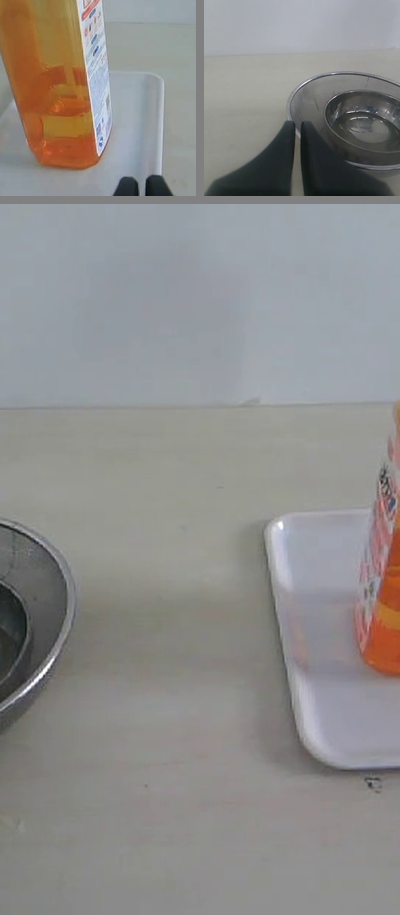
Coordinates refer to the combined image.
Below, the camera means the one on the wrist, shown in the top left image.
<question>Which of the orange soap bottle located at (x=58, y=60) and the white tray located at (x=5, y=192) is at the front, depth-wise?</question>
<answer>The orange soap bottle</answer>
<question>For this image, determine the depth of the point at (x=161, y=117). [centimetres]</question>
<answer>41.3 cm</answer>
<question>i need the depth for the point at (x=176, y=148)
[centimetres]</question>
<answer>36.9 cm</answer>
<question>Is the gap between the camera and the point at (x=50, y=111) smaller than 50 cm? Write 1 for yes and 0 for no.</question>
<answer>1</answer>
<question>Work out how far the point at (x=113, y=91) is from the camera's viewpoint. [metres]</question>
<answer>0.477 m</answer>
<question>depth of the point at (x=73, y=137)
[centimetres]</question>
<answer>32.1 cm</answer>
